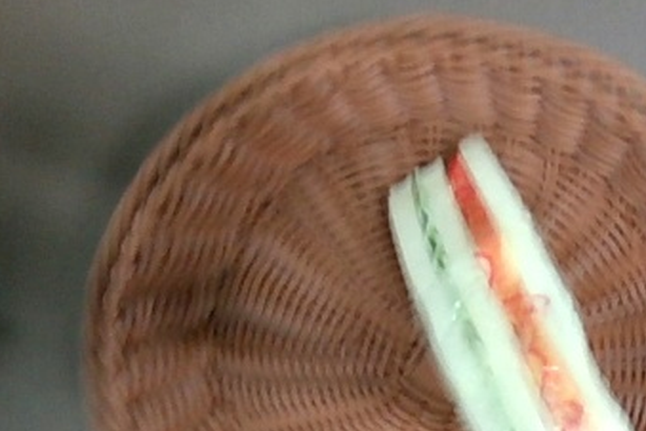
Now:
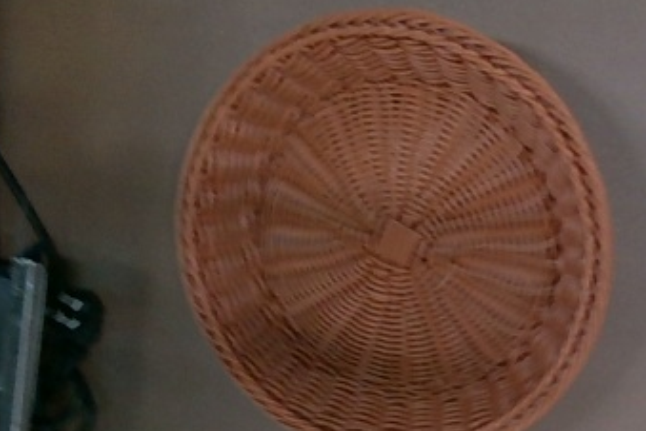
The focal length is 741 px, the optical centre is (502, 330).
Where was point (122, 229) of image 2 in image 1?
out of view
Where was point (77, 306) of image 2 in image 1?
out of view
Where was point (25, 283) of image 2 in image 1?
out of view
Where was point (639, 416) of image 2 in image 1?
out of view
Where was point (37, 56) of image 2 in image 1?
out of view
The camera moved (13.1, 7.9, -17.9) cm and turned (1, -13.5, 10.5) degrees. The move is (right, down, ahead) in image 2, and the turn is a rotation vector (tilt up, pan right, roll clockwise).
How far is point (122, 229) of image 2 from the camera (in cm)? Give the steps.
Match in image 1: out of view, so can't triangulate
Depth by eye ≈ 56.9 cm
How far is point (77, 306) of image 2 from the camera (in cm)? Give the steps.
Match in image 1: out of view, so can't triangulate
Depth by eye ≈ 56.5 cm
